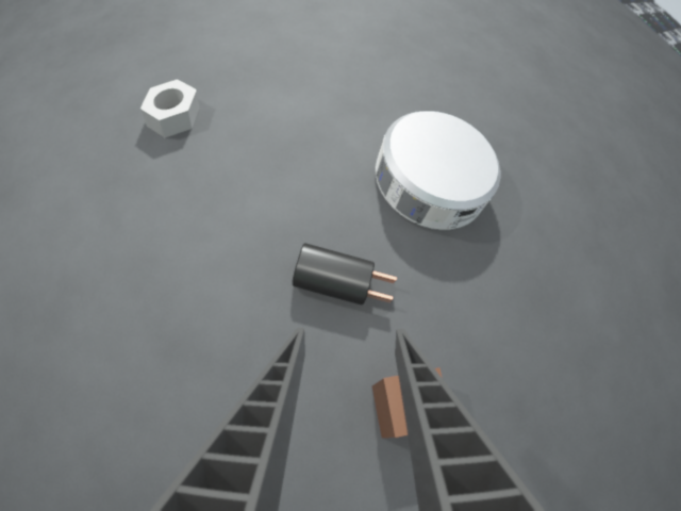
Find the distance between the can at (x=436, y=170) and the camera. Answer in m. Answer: 0.26 meters.
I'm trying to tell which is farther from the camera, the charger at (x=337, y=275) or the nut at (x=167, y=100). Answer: The nut.
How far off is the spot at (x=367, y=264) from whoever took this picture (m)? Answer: 0.24 meters.
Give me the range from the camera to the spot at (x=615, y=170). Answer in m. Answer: 0.34 meters.
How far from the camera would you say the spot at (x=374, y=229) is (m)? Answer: 0.27 meters.
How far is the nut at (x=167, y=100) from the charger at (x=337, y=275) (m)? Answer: 0.20 meters.
